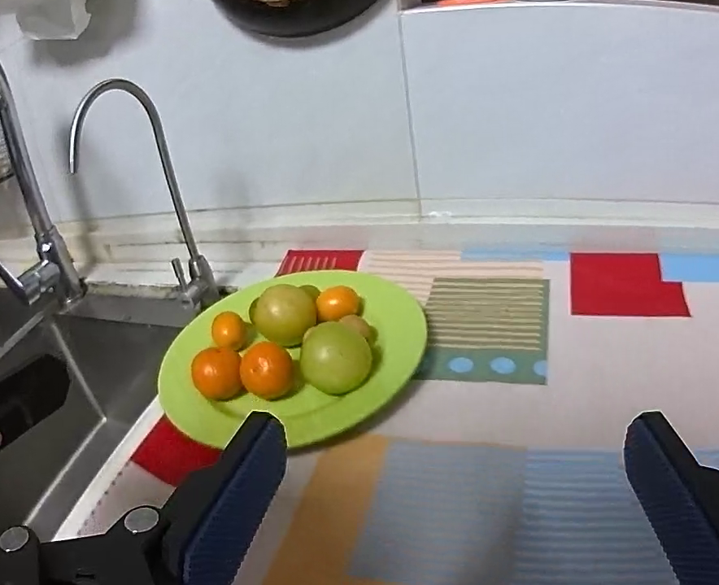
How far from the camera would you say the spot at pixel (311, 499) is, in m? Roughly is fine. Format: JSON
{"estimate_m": 0.28}
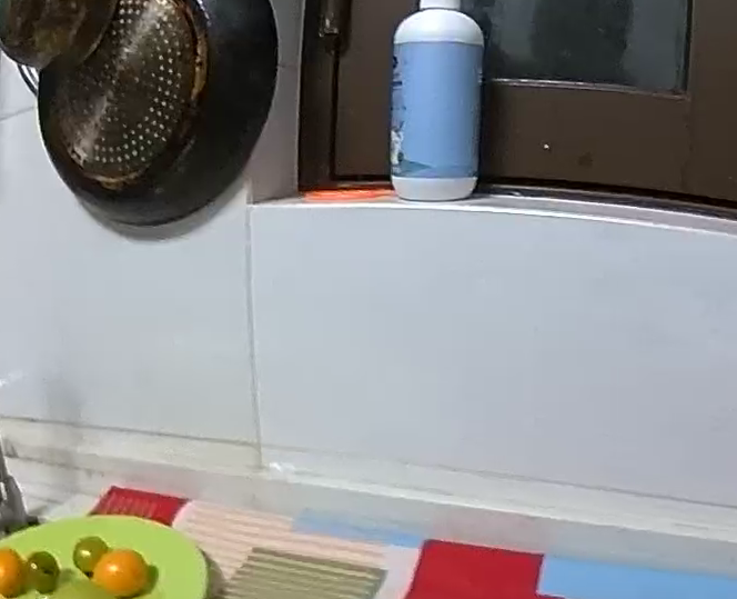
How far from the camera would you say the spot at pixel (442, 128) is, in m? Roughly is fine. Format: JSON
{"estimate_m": 0.45}
